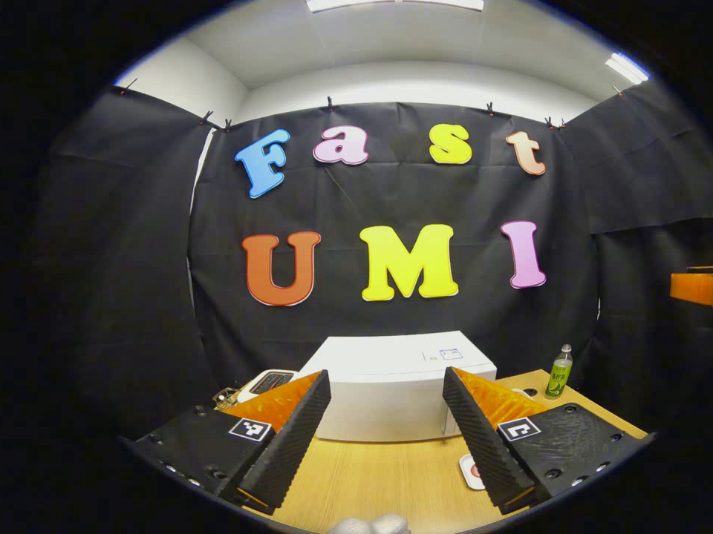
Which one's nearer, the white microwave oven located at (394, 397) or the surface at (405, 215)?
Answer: white microwave oven located at (394, 397)
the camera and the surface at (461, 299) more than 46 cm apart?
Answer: Yes
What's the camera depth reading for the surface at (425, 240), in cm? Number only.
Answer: 77.4
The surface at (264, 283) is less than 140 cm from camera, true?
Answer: Yes
